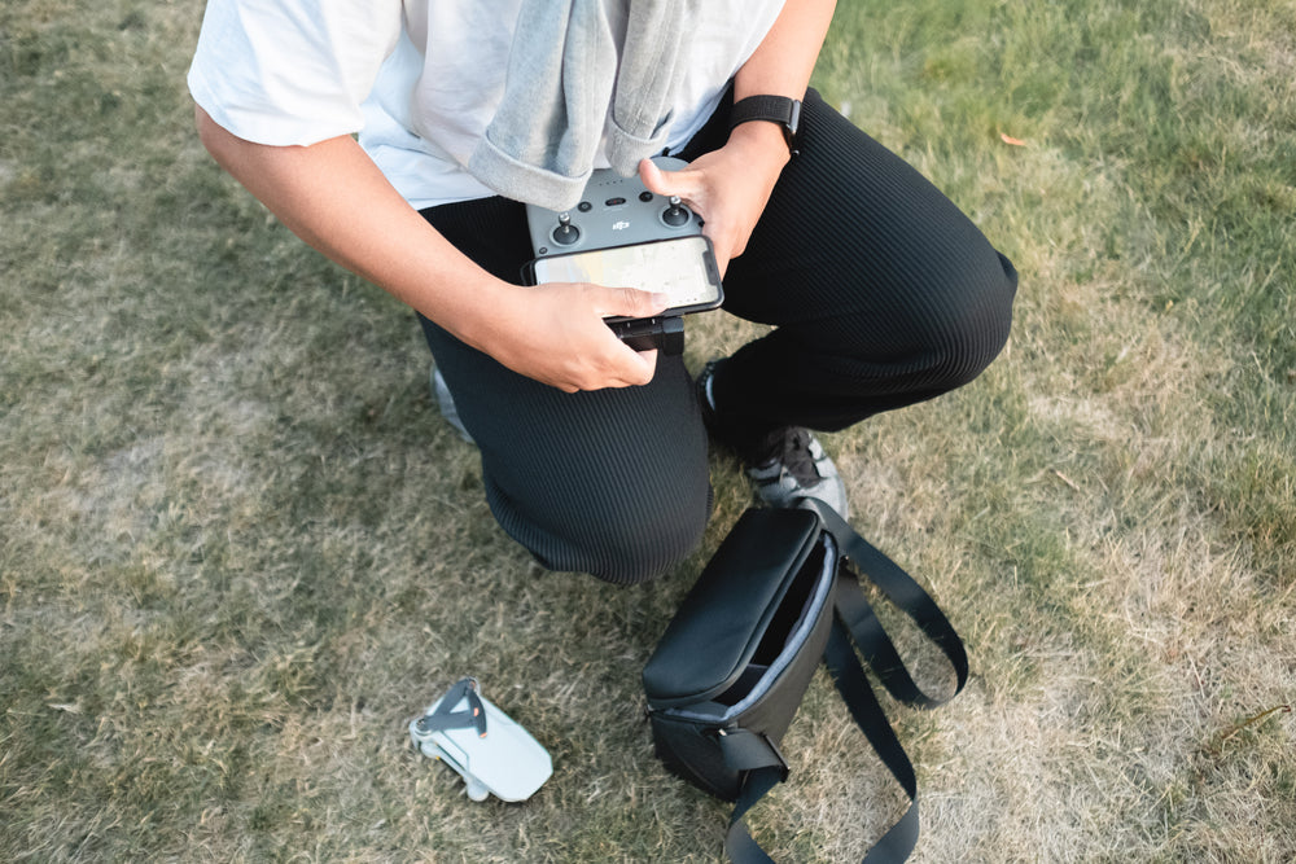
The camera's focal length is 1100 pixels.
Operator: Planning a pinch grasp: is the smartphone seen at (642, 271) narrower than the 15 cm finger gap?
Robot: yep
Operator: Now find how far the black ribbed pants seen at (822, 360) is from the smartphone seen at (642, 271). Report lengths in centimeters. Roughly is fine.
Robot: 20 cm
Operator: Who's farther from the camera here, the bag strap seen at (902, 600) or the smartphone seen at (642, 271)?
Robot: the bag strap
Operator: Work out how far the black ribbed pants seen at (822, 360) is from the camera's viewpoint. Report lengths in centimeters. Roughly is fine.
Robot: 93 cm
